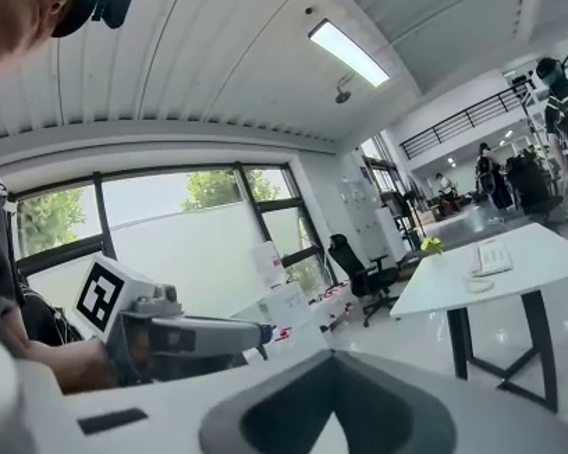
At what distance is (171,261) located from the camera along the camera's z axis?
2.307 meters

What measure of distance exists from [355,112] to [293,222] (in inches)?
84.76

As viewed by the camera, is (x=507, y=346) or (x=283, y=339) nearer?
(x=507, y=346)

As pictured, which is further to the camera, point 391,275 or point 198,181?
point 198,181

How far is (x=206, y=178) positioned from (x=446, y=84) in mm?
3941

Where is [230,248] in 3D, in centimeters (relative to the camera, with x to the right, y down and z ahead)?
(-68.2, 26.5, 272.2)

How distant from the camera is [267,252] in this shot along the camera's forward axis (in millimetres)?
2171

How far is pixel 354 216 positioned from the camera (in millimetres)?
3016

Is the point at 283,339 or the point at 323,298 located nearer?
the point at 283,339

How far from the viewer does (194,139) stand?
2.429 m

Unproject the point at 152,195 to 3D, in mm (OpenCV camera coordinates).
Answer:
(-1538, -378, 2405)

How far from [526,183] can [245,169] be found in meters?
4.189

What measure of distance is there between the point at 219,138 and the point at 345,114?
206.4 cm

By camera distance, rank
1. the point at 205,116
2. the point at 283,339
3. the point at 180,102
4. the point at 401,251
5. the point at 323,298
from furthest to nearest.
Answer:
the point at 401,251
the point at 323,298
the point at 205,116
the point at 180,102
the point at 283,339

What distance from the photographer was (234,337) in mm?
184

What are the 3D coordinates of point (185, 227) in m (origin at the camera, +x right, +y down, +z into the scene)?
(-1.159, -0.006, 2.509)

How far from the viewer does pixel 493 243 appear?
584mm

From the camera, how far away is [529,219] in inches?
72.48

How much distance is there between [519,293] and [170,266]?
8.963ft

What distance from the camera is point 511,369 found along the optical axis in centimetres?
53.1

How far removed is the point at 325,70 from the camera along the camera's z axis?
2.192 metres

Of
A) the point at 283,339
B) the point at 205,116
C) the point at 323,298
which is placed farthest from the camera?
the point at 323,298

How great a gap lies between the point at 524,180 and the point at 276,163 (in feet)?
12.919
